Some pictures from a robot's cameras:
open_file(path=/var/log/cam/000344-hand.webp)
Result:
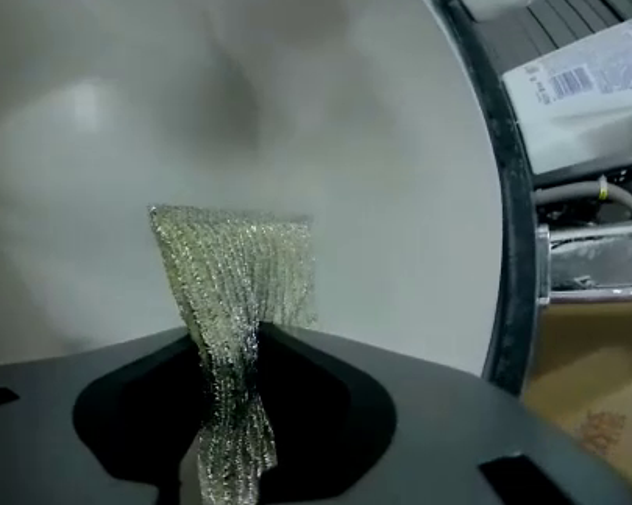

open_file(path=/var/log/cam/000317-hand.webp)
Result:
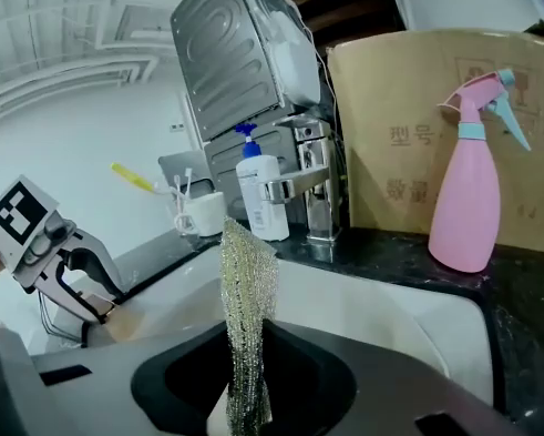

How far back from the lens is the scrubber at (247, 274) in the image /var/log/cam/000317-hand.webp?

8.6 cm

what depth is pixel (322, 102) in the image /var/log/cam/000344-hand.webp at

11.0 cm

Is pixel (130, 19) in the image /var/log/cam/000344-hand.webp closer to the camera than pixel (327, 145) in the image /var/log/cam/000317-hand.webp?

yes

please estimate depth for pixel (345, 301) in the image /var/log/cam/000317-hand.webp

17.0 cm

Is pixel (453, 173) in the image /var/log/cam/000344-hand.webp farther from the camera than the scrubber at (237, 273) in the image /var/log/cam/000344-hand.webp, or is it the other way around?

pixel (453, 173) in the image /var/log/cam/000344-hand.webp

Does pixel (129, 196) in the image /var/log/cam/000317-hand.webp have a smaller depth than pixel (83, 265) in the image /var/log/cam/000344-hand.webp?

no

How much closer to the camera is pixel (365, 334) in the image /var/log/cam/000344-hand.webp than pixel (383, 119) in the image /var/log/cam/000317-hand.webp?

6.7 cm

